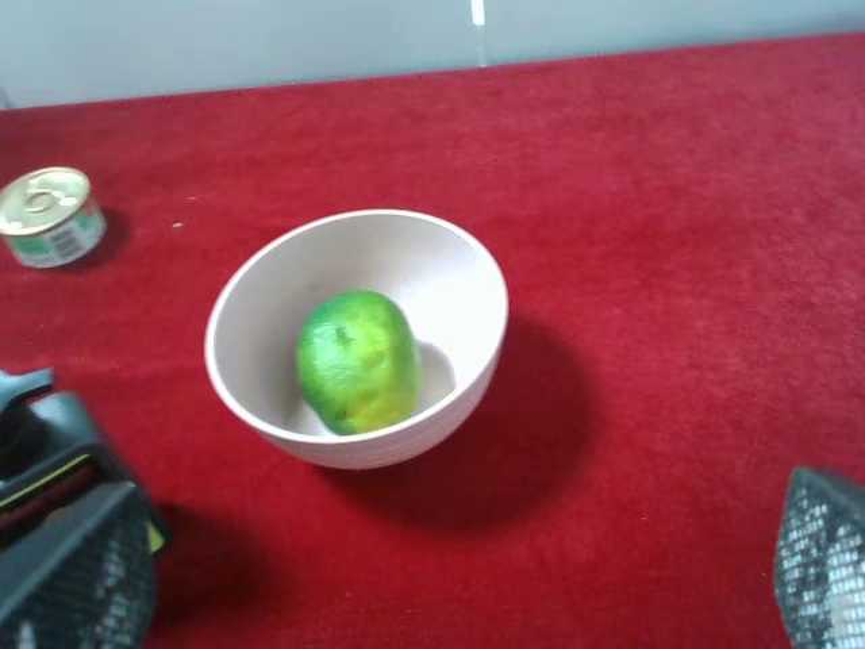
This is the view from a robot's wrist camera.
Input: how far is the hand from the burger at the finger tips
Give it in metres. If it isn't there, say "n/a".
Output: n/a
Input: Could you work out how far sideways the hand needs to shift to line up with the pale bowl seen at (460,264)? Give it in metres. If it isn't there, say "n/a".
Output: 0.020m to the right
Input: Can the camera see the lime right now?
Output: yes
